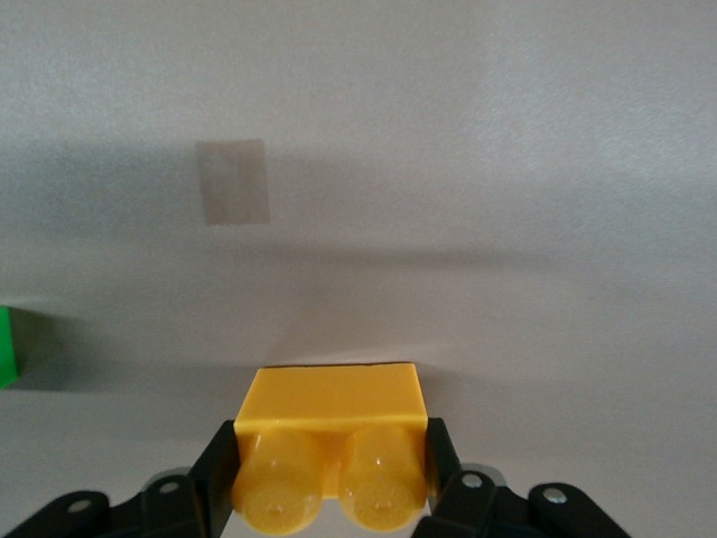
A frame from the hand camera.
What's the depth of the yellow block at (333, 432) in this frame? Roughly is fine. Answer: 0.14 m
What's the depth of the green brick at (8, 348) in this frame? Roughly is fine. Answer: 0.16 m
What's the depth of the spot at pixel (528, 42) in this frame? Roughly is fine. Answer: 0.15 m
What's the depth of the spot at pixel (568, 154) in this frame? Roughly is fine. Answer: 0.16 m
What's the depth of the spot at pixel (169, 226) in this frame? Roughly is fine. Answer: 0.16 m
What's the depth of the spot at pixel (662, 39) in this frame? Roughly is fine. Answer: 0.15 m
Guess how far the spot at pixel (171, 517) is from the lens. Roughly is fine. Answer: 0.10 m
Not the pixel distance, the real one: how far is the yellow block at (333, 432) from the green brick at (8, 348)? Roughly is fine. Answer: 0.13 m
